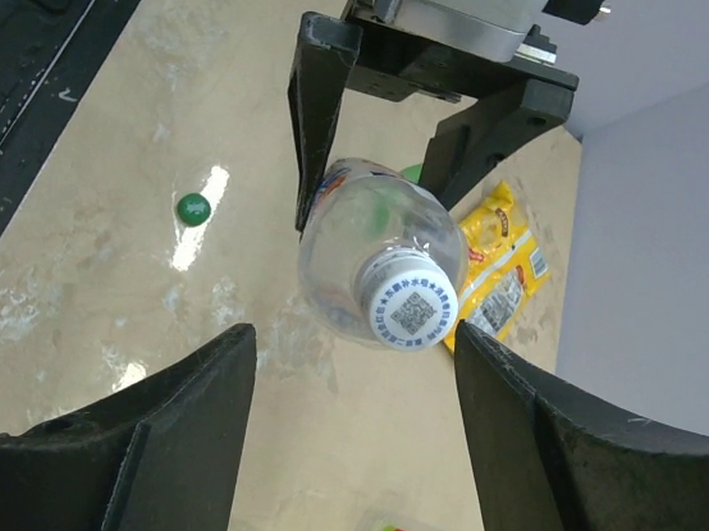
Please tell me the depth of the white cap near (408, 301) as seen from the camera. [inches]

6.1in or so.

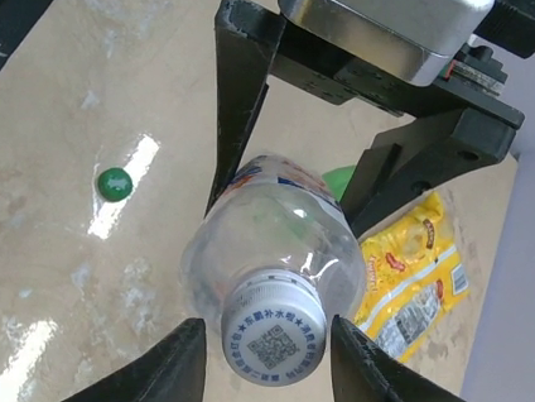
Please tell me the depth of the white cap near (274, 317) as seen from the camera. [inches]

5.5in or so.

